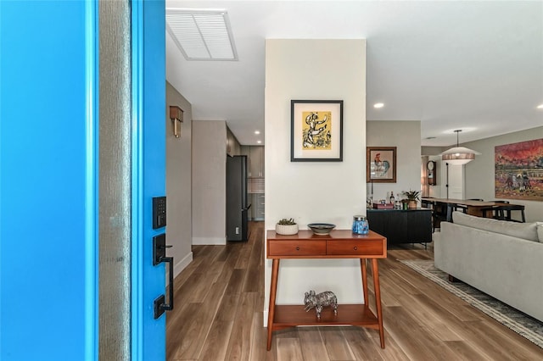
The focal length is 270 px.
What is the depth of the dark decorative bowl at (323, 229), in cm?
212.3
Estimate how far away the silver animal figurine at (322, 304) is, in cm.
215.8
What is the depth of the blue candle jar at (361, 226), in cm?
216.0
